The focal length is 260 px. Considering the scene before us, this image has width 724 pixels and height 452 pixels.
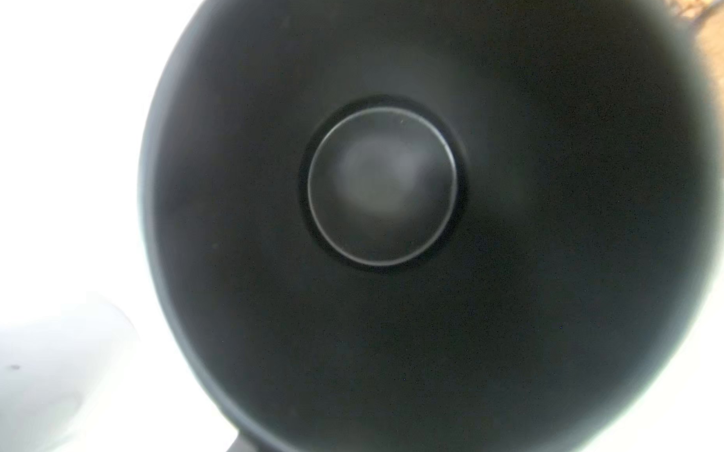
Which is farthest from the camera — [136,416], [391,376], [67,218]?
[136,416]

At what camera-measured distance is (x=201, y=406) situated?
0.166 m

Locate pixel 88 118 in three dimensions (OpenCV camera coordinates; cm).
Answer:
(-14.6, -5.4, 12.9)

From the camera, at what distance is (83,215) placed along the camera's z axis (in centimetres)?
14.1

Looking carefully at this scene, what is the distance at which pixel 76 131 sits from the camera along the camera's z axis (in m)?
0.131

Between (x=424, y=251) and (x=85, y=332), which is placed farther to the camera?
(x=85, y=332)

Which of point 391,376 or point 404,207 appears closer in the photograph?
point 391,376

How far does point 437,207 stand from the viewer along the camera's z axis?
0.130 metres

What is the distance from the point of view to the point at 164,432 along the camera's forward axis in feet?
0.565

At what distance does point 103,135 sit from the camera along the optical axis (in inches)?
5.15

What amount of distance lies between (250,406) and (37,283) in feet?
0.701

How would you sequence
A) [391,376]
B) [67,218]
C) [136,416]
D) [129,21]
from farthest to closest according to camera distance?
[136,416] → [67,218] → [129,21] → [391,376]

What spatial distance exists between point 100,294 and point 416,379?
196mm

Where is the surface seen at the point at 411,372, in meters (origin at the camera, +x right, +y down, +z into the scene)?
(0.012, 0.035, 0.069)

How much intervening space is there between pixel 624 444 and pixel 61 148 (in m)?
0.349

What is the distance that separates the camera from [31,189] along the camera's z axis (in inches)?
5.45

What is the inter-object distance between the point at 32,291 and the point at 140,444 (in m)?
0.122

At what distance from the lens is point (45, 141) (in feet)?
0.435

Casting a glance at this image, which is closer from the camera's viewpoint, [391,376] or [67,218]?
[391,376]

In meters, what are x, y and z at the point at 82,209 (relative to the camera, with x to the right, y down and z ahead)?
(-0.163, -0.009, 0.141)

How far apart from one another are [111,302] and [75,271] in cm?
2.8

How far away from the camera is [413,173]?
0.127 meters

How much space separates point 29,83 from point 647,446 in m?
0.384
